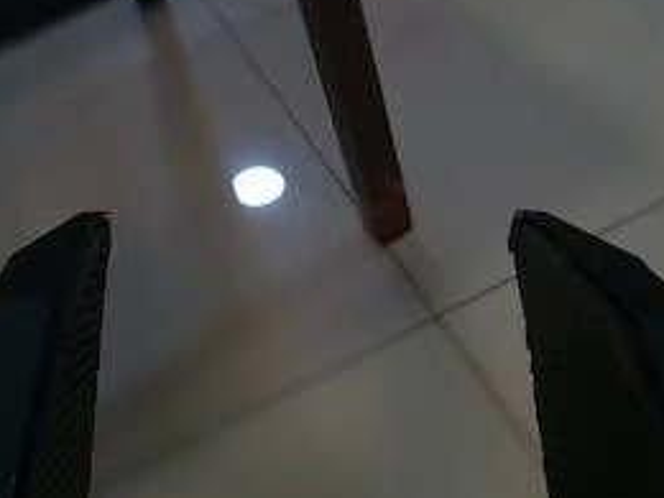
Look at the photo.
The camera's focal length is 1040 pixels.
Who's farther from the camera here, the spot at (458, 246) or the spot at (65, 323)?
the spot at (458, 246)

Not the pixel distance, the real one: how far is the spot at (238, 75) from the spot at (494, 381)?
54.2 centimetres

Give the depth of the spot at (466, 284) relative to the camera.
104.6 centimetres

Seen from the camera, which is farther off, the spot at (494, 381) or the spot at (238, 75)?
the spot at (238, 75)

